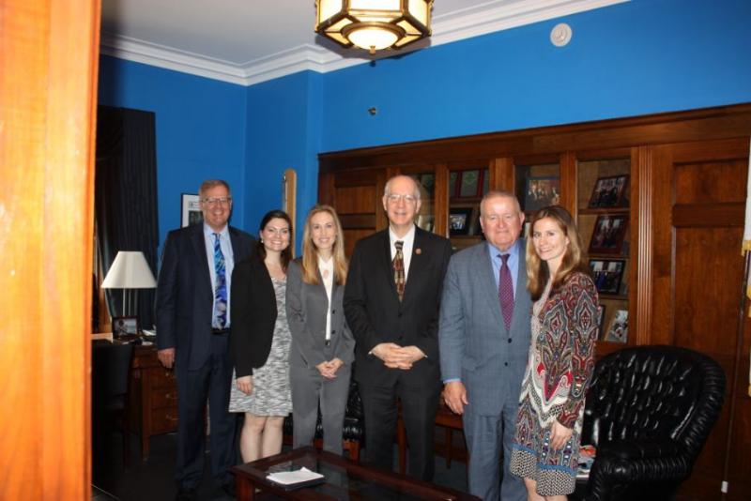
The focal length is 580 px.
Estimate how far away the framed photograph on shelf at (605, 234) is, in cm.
379.9
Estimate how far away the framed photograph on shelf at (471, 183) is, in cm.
448.0
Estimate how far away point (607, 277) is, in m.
3.787
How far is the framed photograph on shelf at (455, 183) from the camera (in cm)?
457.4
